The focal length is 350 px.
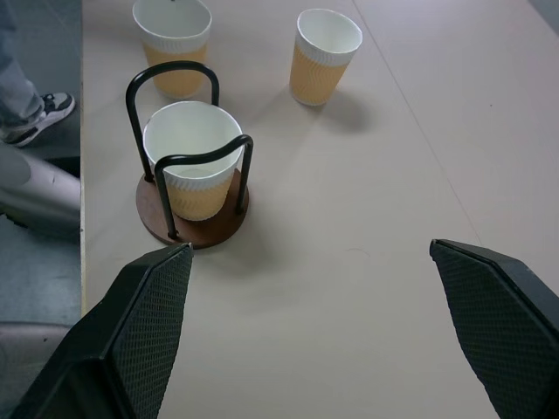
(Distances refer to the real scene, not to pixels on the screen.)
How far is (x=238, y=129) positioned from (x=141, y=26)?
0.510 ft

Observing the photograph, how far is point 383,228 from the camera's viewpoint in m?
0.364

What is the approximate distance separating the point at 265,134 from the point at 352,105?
0.132 metres

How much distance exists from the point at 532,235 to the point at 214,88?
39.6 centimetres

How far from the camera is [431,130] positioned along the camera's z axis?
0.451 metres

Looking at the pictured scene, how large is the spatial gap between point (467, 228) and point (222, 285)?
0.282m

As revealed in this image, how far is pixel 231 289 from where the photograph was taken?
11.90 inches

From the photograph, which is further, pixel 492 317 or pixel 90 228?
pixel 90 228

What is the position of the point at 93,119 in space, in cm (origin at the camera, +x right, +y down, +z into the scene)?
(-19.1, -9.5, 35.8)

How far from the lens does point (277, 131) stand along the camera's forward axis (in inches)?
15.68

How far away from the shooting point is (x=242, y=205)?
1.047 feet

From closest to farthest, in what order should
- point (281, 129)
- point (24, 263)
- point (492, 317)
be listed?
point (492, 317) → point (281, 129) → point (24, 263)

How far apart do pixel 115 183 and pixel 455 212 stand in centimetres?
36.9

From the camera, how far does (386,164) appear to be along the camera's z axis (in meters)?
0.408

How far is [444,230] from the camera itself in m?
0.380

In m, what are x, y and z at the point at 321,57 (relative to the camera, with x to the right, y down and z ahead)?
(0.048, -0.157, 0.352)

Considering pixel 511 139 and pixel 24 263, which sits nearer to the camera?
pixel 511 139

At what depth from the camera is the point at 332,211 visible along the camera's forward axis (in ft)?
1.185

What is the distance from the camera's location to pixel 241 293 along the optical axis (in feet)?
0.992

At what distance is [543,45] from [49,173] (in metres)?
0.848

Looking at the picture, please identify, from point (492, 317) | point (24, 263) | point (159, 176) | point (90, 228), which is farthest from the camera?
point (24, 263)

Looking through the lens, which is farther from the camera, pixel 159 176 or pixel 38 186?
pixel 38 186

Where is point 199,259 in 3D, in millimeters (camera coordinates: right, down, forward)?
(-68, 45, 309)
